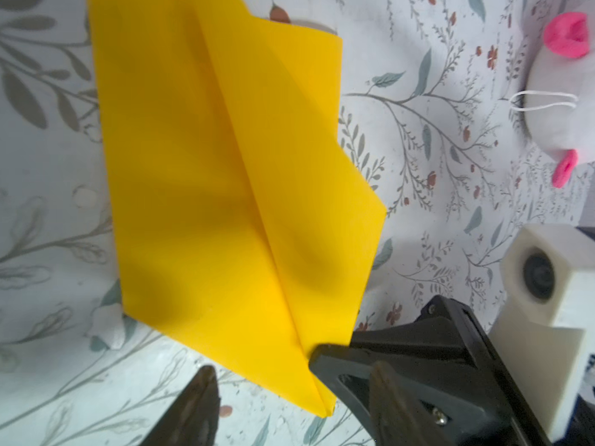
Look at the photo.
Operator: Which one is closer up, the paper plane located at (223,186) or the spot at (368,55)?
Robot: The paper plane located at (223,186).
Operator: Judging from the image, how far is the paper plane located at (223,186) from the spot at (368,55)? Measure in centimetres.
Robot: ~10.0 cm.
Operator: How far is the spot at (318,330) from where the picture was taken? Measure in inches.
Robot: ~5.6 in.
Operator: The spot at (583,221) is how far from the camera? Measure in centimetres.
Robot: ~57.0 cm.
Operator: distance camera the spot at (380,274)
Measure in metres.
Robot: ~0.188 m.
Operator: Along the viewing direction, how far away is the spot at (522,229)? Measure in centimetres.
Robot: ~12.2 cm.
